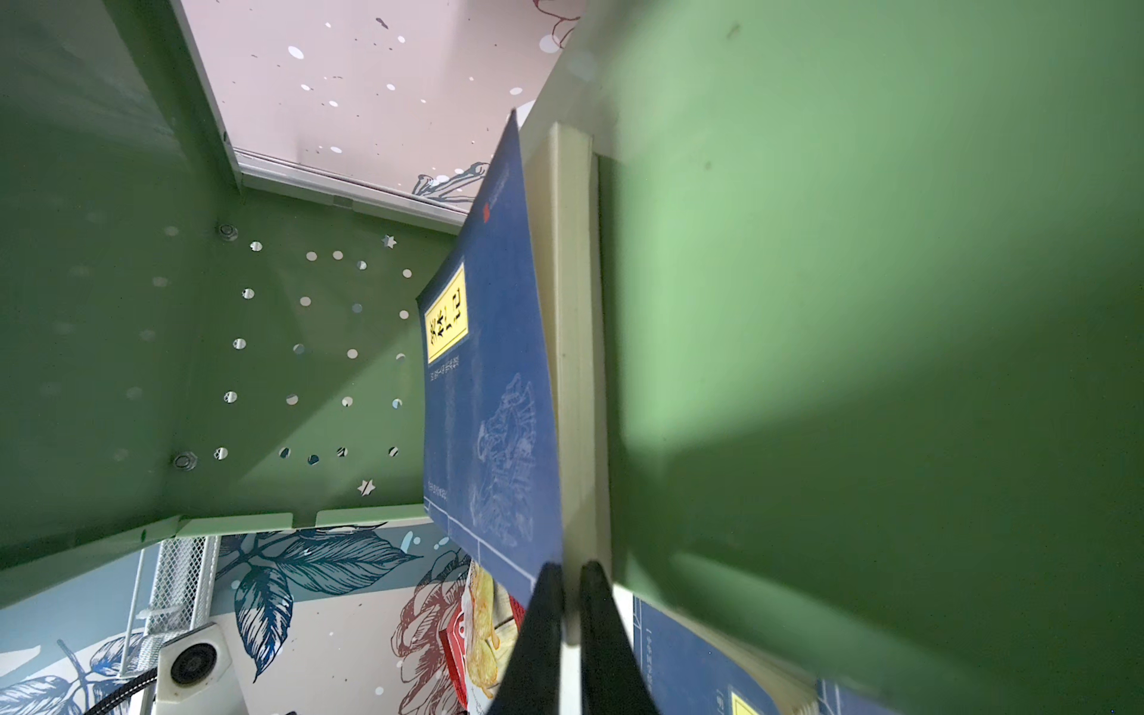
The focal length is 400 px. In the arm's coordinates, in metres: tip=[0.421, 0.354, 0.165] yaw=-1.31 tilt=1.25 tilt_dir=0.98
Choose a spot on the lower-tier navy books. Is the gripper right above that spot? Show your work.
Lower-tier navy books: at (686, 663)
Spot straight below the gripper: (639, 573)
Error right in the picture ≈ -0.118 m (measured in the arm's xy plane; from this camera angle, the point appears right of the landing spot)
Error up in the picture ≈ -0.068 m
Picture right, in the arm's axes = (cos(yaw), sin(yaw)) = (cos(-1.31), sin(-1.31)) = (0.258, -0.966)
Picture up, in the arm's axes = (-sin(yaw), cos(yaw)) = (0.966, 0.258)
Move = error right × picture right + error up × picture up = -0.118 × (0.258, -0.966) + (-0.068) × (0.966, 0.258) = (-0.096, 0.096) m
New position = tip + move = (0.421, 0.354) + (-0.096, 0.096) = (0.325, 0.450) m
Distance to move = √((-0.096)² + 0.096²) = 0.136 m
Lined up (within 0.02 m)? 0.136 ≥ 0.02, so no
